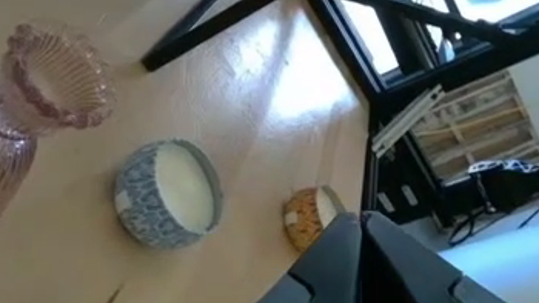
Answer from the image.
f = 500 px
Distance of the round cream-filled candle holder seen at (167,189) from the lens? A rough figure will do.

roughly 27 centimetres

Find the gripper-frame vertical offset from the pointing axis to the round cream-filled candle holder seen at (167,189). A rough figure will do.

6 centimetres down

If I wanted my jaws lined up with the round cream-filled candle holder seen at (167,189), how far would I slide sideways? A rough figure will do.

9 centimetres to the left

